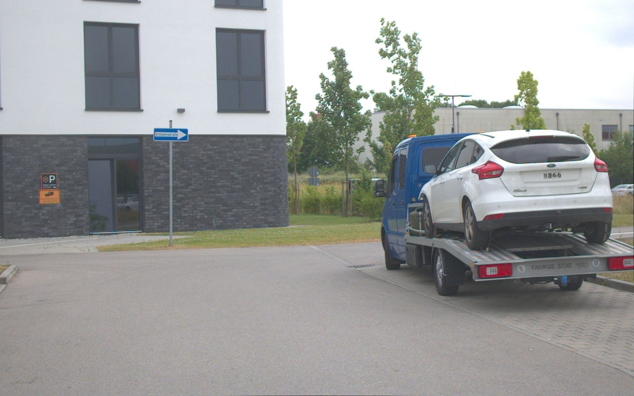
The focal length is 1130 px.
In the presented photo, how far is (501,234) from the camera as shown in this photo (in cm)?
1359

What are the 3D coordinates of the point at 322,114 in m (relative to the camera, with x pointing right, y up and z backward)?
(0.30, 3.17, -45.35)

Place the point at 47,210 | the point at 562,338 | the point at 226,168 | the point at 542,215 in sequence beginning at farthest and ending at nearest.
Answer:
the point at 226,168 > the point at 47,210 > the point at 542,215 > the point at 562,338

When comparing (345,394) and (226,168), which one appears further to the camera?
(226,168)

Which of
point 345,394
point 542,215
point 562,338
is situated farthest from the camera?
point 542,215

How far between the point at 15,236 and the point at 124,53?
6175mm

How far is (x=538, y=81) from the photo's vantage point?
48.2 meters

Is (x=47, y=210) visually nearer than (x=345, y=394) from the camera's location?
No

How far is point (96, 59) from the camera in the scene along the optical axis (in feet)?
107

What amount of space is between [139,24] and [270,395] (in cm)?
2629

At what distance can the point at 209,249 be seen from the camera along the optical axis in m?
25.6

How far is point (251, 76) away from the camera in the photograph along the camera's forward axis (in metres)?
35.0

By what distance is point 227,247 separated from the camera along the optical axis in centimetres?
2646

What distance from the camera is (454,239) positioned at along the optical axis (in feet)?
53.3

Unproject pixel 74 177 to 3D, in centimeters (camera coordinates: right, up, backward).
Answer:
(-686, 46, -3232)

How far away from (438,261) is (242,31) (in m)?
19.5

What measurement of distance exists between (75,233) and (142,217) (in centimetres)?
222

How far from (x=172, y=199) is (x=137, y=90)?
11.0ft

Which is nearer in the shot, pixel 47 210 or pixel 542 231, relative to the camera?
pixel 542 231

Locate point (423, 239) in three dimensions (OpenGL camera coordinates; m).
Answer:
(1.62, -0.68, -16.93)

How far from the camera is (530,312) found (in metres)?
13.3

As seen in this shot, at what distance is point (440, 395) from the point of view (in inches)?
323

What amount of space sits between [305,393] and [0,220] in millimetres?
25049
